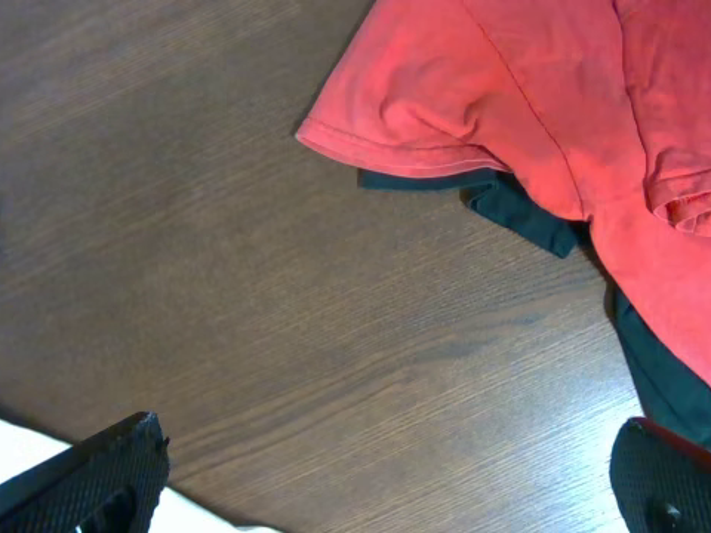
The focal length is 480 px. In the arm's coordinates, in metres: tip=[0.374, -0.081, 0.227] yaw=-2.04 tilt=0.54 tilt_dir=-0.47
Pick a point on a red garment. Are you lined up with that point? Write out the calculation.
Red garment: pixel (667, 128)
Going straight down, the gripper lands at: (389, 356)
Offset right in the picture ≈ 0.188 m
Offset up in the picture ≈ 0.157 m
Picture right, in the arm's axes = (cos(yaw), sin(yaw)) = (cos(-2.04), sin(-2.04)) = (-0.452, -0.892)
Picture up, in the arm's axes = (-sin(yaw), cos(yaw)) = (0.892, -0.452)
Move = offset right × picture right + offset up × picture up = 0.188 × (-0.452, -0.892) + 0.157 × (0.892, -0.452) = (0.055, -0.239) m
Target = tip + move = (0.374, -0.081) + (0.055, -0.239) = (0.429, -0.320) m
Distance to move = √(0.055² + (-0.239)²) = 0.245 m
Lined up (within 0.02 m)? 0.245 ≥ 0.02, so no
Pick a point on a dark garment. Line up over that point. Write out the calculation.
Dark garment: pixel (683, 406)
Going straight down, the gripper lands at: (389, 356)
Offset right in the picture ≈ 0.200 m
Offset up in the picture ≈ -0.031 m
Picture right, in the arm's axes = (cos(yaw), sin(yaw)) = (cos(-2.04), sin(-2.04)) = (-0.452, -0.892)
Picture up, in the arm's axes = (-sin(yaw), cos(yaw)) = (0.892, -0.452)
Move = offset right × picture right + offset up × picture up = 0.200 × (-0.452, -0.892) + (-0.031) × (0.892, -0.452) = (-0.118, -0.164) m
Target = tip + move = (0.374, -0.081) + (-0.118, -0.164) = (0.256, -0.245) m
Distance to move = √((-0.118)² + (-0.164)²) = 0.202 m
Lined up before moving (within 0.02 m)? 0.202 ≥ 0.02, so no
